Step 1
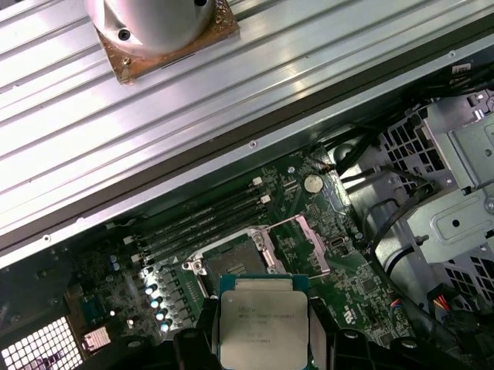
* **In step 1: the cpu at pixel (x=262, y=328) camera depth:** 14.4 cm
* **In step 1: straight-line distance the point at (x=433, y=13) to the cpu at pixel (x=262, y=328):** 41.9 cm
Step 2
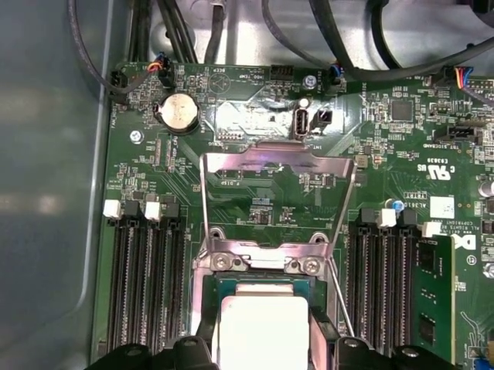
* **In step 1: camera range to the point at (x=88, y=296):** 32.1 cm
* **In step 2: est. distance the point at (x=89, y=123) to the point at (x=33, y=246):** 6.8 cm
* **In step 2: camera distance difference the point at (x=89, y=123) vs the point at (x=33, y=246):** 3.8 cm
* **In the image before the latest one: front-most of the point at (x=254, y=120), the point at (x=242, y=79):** The point at (x=254, y=120)
